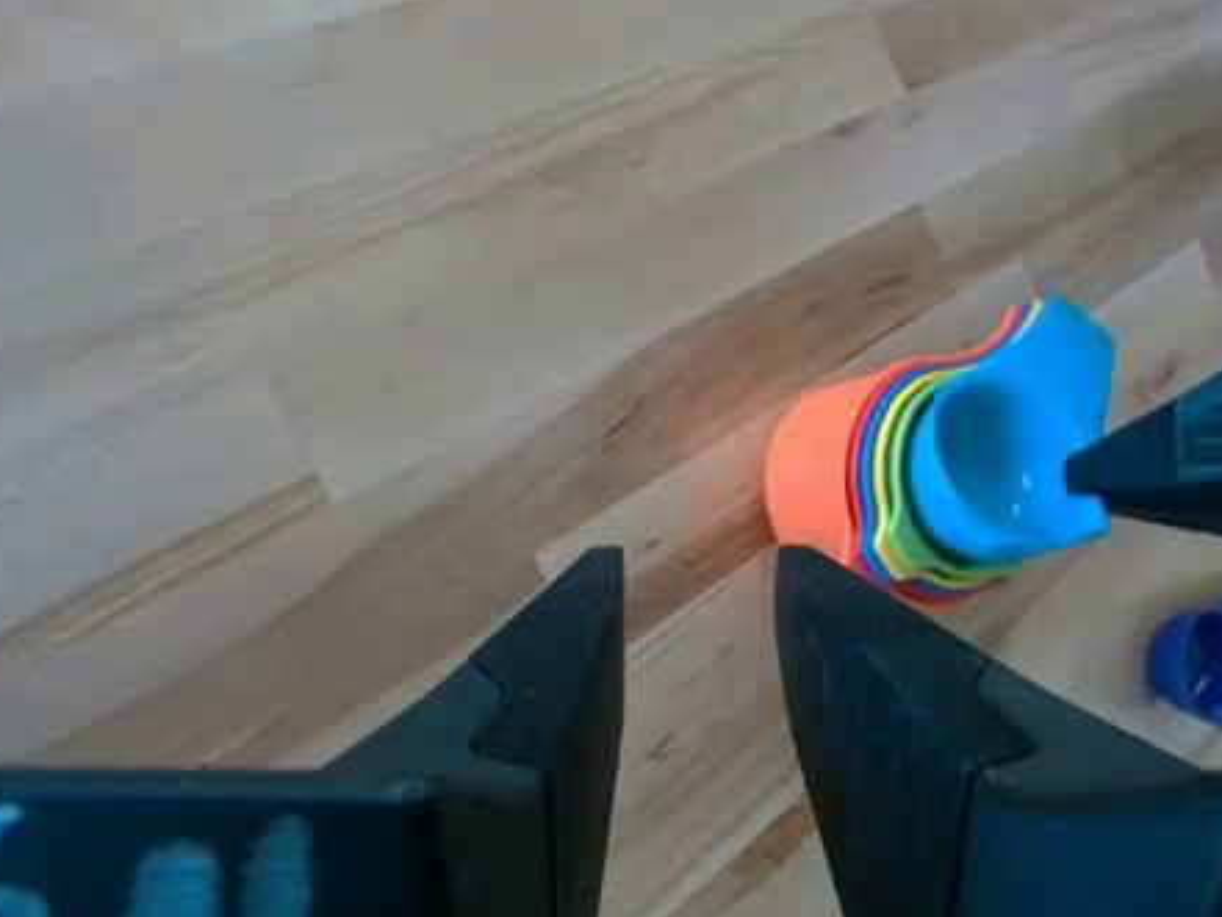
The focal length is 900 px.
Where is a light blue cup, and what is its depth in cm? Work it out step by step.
Location: (1021, 411)
Endpoints: (1006, 561), (1014, 346)
Span in the image = sqrt((1014 - 1006)^2 + (561 - 346)^2) = 215 px
Real span: about 7.1 cm
Distance from the camera = focal length * real span / span in the image = 900 * 7.1 / 215 = 29.7 cm
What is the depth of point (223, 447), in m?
0.250
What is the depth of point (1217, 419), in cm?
25.4
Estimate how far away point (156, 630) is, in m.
0.239
